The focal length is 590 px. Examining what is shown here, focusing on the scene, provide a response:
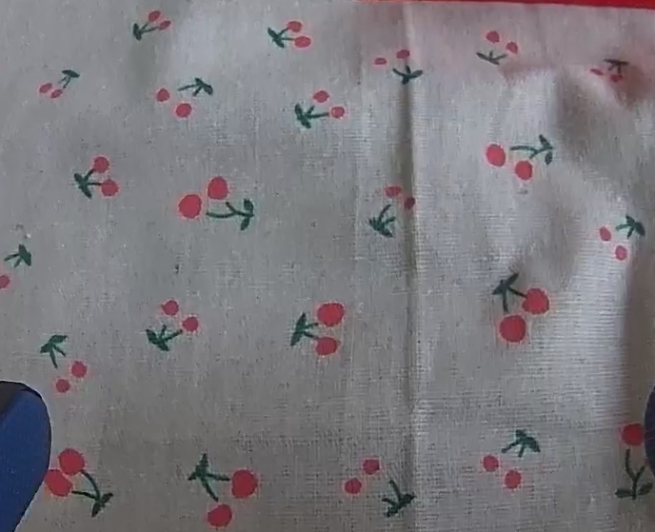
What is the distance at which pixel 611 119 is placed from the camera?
0.17 metres

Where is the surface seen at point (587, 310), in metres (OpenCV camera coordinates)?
(0.062, 0.012, 0.159)

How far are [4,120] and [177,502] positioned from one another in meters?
0.12

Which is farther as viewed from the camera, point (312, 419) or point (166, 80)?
point (166, 80)

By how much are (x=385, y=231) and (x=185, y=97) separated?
0.07 meters

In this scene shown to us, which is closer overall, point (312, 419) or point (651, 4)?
point (312, 419)

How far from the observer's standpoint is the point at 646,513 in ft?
0.46

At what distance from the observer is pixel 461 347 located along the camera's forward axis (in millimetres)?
158

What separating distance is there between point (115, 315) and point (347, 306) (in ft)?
0.19

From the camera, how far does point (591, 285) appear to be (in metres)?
0.16

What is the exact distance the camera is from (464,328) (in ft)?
0.52

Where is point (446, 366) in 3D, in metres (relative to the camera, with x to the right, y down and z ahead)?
(0.027, 0.023, 0.157)

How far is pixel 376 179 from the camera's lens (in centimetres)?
17.3

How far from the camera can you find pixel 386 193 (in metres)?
0.17

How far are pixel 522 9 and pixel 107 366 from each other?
0.497 ft

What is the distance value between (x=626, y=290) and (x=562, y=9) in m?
0.09

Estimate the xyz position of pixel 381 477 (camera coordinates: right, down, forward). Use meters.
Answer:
(0.011, 0.046, 0.148)

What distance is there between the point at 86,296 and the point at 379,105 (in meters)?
0.09

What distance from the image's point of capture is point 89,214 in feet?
0.57

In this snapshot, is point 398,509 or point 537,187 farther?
point 537,187

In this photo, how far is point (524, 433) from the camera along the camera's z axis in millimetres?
149
